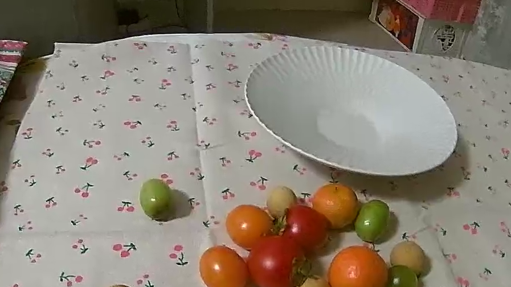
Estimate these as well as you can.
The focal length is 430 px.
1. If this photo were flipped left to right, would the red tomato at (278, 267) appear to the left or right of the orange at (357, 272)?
right
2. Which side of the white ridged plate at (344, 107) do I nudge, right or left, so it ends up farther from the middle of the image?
left
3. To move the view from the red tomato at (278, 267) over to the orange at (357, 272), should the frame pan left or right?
right
